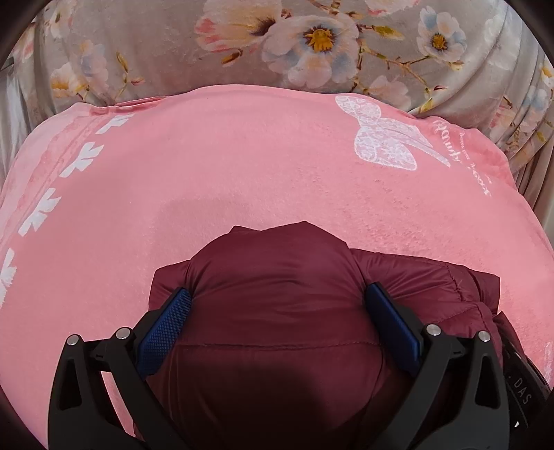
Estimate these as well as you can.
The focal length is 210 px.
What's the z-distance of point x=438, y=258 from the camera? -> 6.2 inches.
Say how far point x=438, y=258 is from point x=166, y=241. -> 10.0 inches.
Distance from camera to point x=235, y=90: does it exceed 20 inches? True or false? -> False.
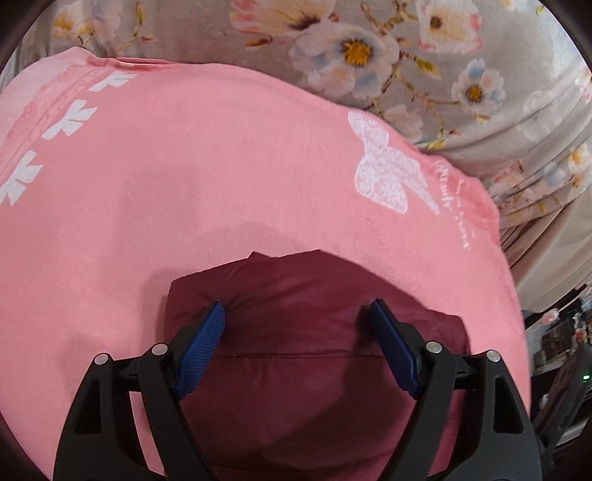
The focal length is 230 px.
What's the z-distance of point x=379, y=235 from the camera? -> 11.2 inches.
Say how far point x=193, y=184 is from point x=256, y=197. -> 2.9 inches.
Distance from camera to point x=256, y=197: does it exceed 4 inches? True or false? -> True.
